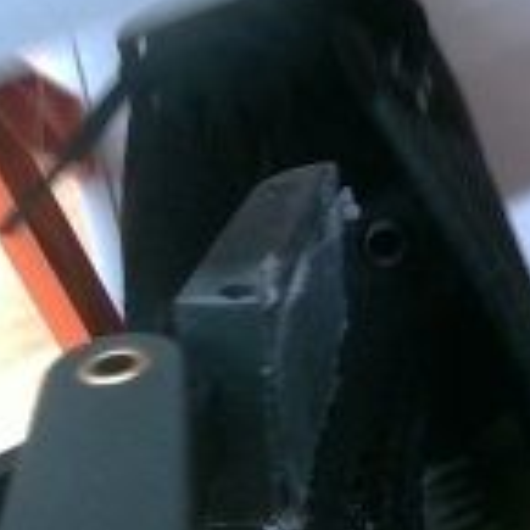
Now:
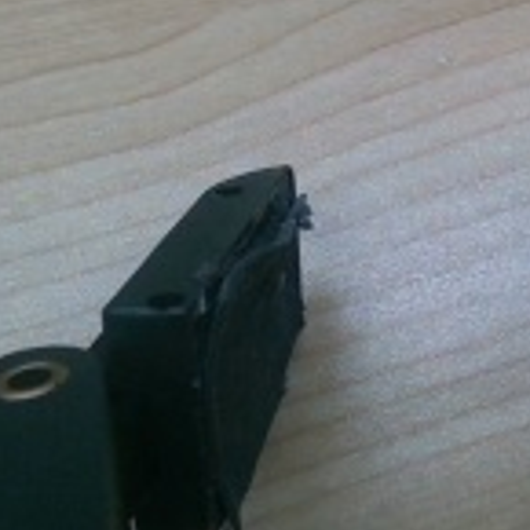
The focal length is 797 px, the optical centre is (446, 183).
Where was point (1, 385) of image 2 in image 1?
on the gripper
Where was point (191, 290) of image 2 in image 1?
on the gripper
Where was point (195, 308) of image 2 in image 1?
on the gripper
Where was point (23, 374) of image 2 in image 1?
on the gripper
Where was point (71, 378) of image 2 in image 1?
on the gripper
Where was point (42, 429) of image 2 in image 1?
on the gripper
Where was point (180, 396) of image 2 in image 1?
on the gripper
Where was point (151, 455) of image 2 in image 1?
on the gripper
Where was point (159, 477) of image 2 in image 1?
on the gripper
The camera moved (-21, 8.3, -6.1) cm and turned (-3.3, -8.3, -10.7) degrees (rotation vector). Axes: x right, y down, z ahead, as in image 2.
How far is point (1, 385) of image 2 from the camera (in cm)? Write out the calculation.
Same point in image 1: it moves with the camera, so can't triangulate
Depth by eye ≈ 6.4 cm
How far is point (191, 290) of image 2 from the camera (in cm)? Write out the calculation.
Same point in image 1: it moves with the camera, so can't triangulate
Depth by eye ≈ 7.2 cm
